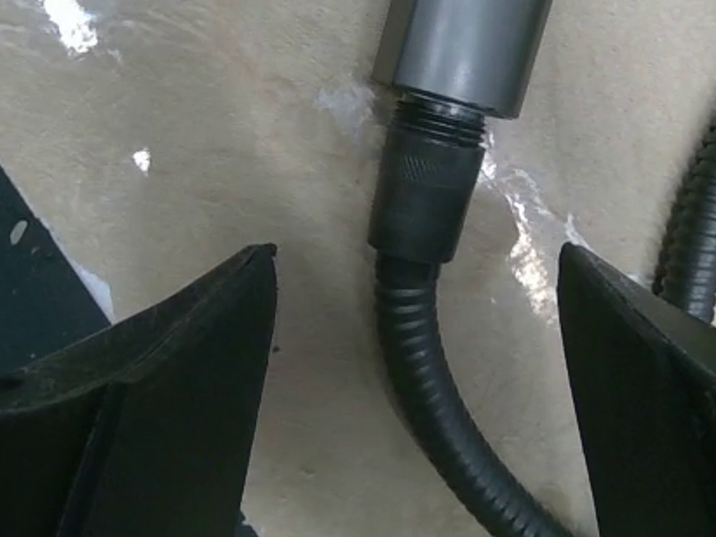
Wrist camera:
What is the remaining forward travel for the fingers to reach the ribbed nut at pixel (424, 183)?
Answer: 8 mm.
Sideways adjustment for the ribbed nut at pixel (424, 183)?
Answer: Right by 2 mm.
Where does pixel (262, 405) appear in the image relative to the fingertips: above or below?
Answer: Below.
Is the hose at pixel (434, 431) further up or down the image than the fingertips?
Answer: Down.
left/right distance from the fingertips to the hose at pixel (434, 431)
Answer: Right by 5 mm.
